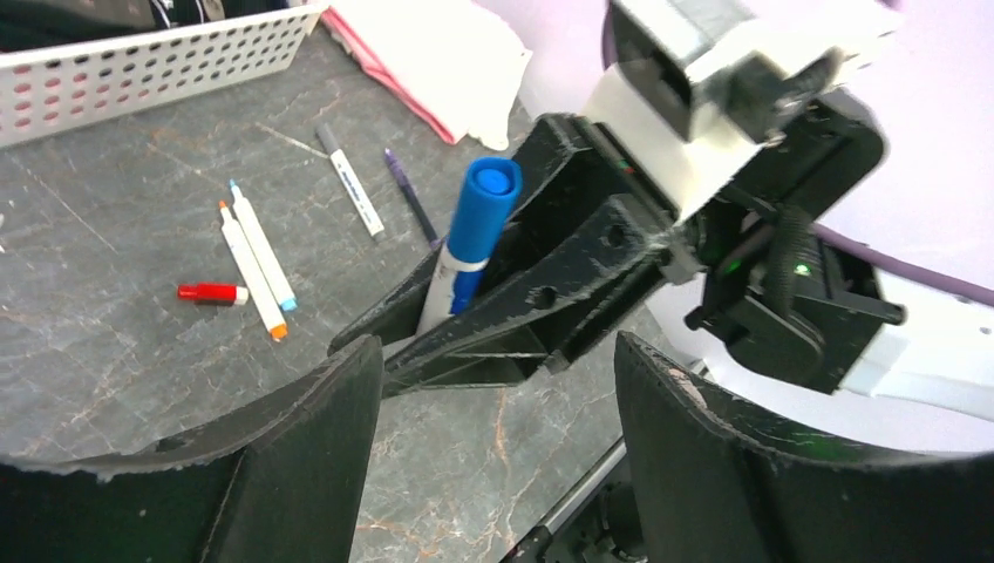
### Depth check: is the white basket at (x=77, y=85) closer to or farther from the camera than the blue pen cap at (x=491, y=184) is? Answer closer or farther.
farther

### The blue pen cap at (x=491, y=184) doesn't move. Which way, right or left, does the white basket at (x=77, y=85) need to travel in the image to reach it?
right

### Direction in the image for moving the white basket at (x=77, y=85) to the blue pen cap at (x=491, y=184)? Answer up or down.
down

